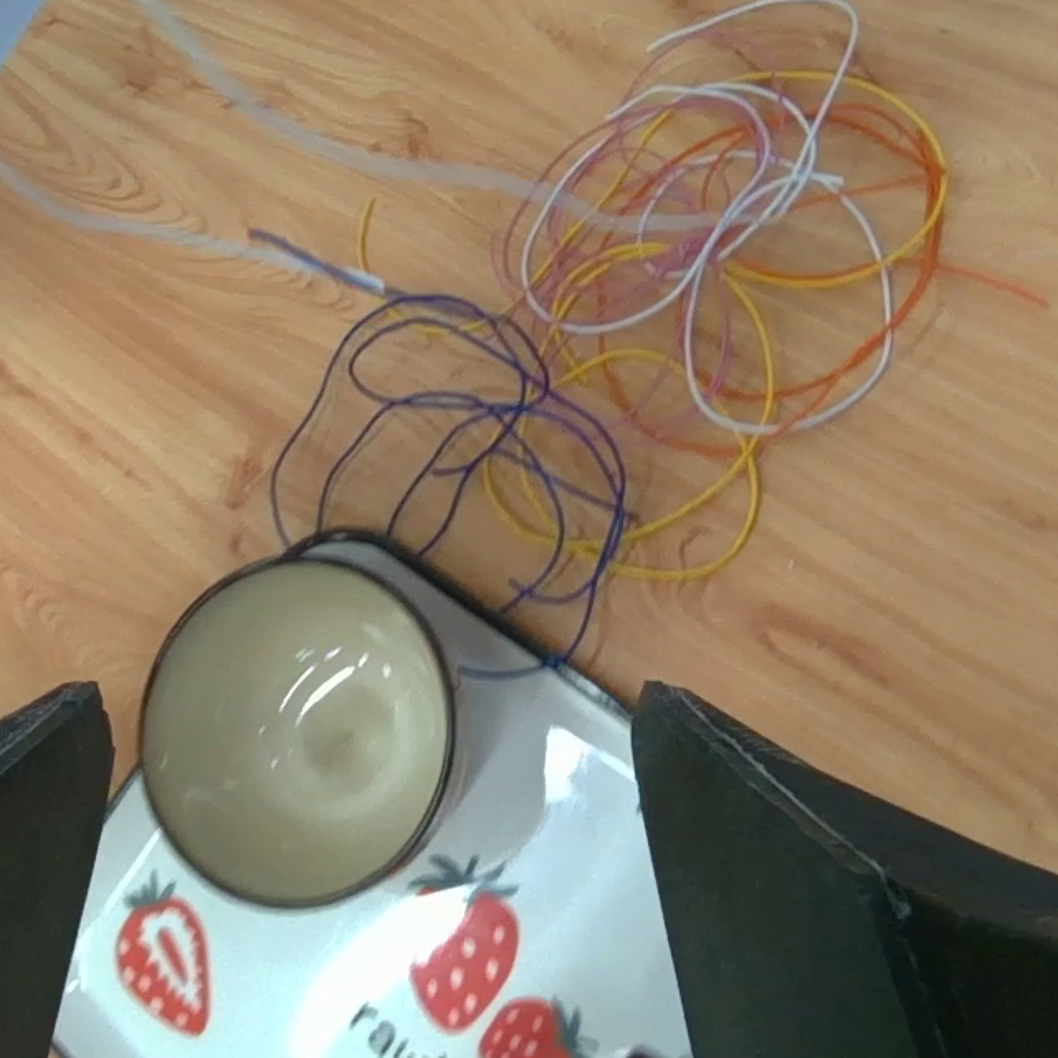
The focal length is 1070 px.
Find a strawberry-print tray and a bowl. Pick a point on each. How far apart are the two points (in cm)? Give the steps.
Strawberry-print tray: pixel (308, 1047), depth ≈ 43.1 cm
Bowl: pixel (300, 728), depth ≈ 45.0 cm
Offset in the image plane ≈ 12.7 cm
Depth offset = 45.0 - 43.1 = 1.9 cm
Distance = sqrt(offset in the image plane^2 + depth offset^2) = sqrt(12.7^2 + 1.9^2) = 12.8 cm
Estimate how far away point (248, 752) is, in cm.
44.2
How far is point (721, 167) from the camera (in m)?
0.443
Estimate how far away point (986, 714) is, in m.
0.363
